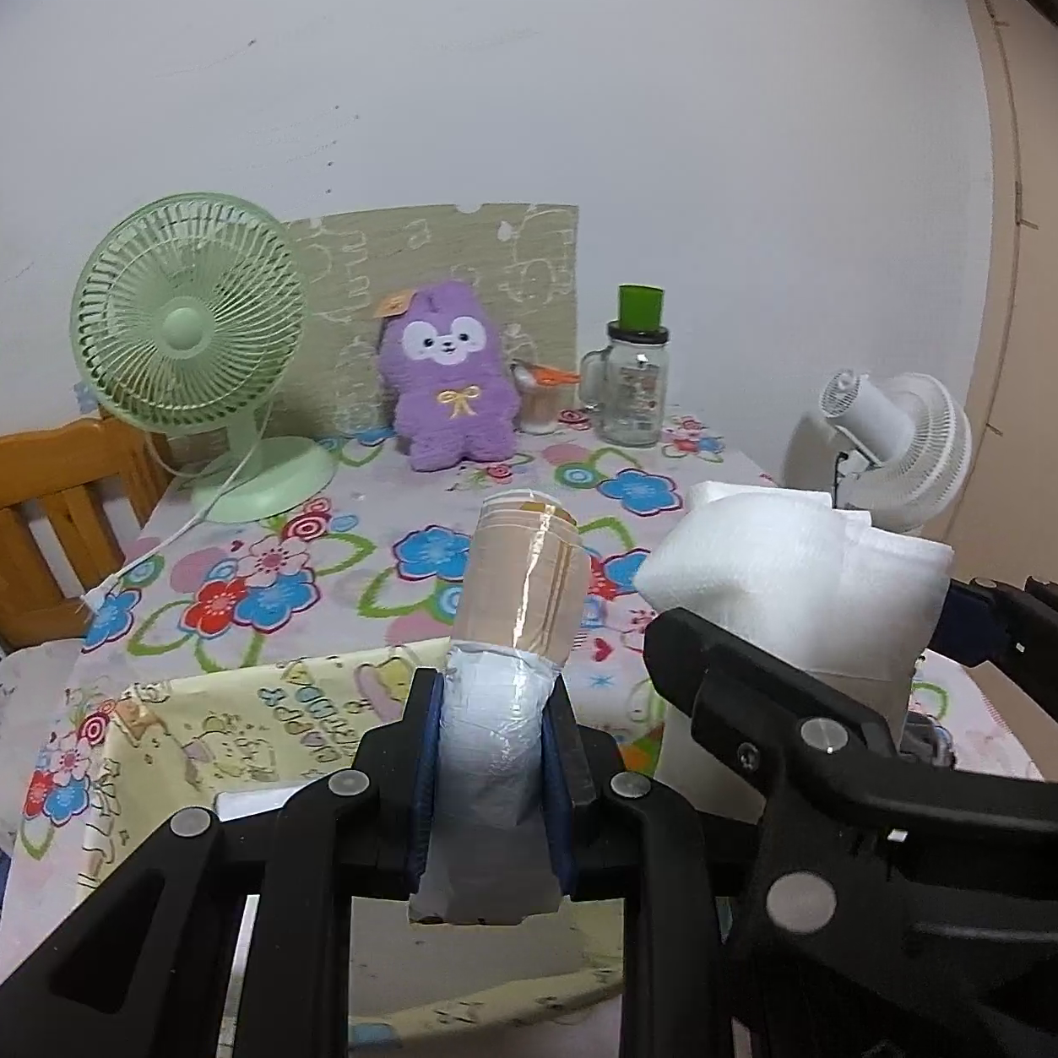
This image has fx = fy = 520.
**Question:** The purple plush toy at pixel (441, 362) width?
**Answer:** 12.2 centimeters

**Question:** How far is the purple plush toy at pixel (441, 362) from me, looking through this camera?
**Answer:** 52.8 centimeters

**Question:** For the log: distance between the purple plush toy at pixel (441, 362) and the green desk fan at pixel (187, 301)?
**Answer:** 27.5 centimeters

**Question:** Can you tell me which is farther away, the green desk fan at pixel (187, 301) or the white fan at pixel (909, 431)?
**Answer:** the white fan

